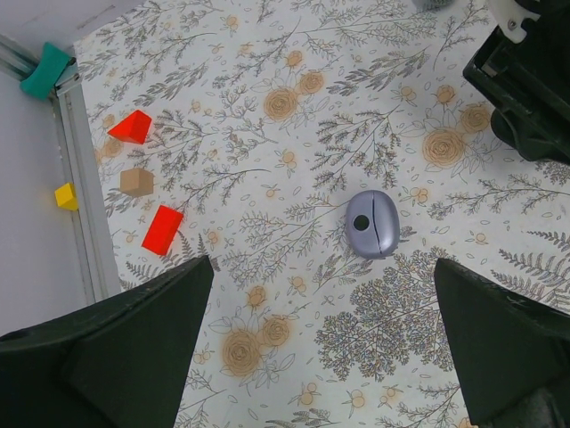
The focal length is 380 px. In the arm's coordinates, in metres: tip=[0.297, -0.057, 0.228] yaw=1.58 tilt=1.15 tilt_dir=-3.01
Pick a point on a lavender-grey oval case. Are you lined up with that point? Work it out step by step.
Lavender-grey oval case: at (373, 232)
Spot straight below the gripper: (384, 297)
Offset right in the image: about -0.004 m
Offset up in the image: about 0.055 m
Image right, in the arm's axes = (cos(yaw), sin(yaw)) = (cos(1.58), sin(1.58)) = (-0.009, 1.000)
Image up, in the arm's axes = (-sin(yaw), cos(yaw)) = (-1.000, -0.009)
Move = offset right * image right + offset up * image up = -0.004 * (-0.009, 1.000) + 0.055 * (-1.000, -0.009) = (-0.055, -0.004) m
Goal = tip + move = (0.297, -0.057) + (-0.055, -0.004) = (0.242, -0.061) m
Distance to move = sqrt((-0.055)^2 + (-0.004)^2) = 0.055 m
Lined up (within 0.02 m)? 0.055 >= 0.02, so no
